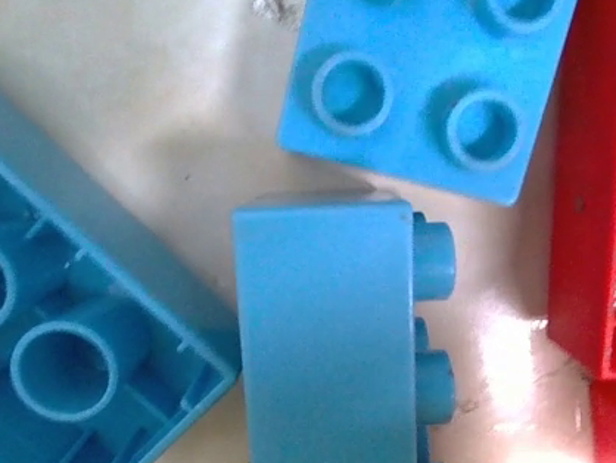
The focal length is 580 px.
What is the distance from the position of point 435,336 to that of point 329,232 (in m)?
0.039

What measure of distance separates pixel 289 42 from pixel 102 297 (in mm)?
47

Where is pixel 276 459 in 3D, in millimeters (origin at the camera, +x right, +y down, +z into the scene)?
(-4, 27, 67)

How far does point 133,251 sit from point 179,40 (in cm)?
3.3

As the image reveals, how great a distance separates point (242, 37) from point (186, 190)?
24mm

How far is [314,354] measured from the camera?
0.066 m

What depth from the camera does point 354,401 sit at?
66 mm

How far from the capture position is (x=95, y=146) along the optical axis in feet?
0.303

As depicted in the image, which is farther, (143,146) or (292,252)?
(143,146)

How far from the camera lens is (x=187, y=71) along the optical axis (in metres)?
0.091

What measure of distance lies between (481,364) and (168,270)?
0.174ft

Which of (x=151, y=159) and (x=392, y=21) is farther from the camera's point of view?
(x=151, y=159)

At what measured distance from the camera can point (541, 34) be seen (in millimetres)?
70

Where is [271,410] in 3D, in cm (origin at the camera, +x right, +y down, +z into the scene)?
(-0.4, 2.1, 6.7)

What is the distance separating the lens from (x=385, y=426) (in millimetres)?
66

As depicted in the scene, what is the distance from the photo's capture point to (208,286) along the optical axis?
0.307 ft

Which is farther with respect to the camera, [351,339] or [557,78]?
[557,78]

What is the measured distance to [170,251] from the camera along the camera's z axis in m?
0.092

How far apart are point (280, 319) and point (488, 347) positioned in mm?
45

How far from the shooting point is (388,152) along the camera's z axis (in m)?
0.072

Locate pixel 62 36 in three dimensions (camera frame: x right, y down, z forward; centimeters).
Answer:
(-3.6, -2.8, 9.1)
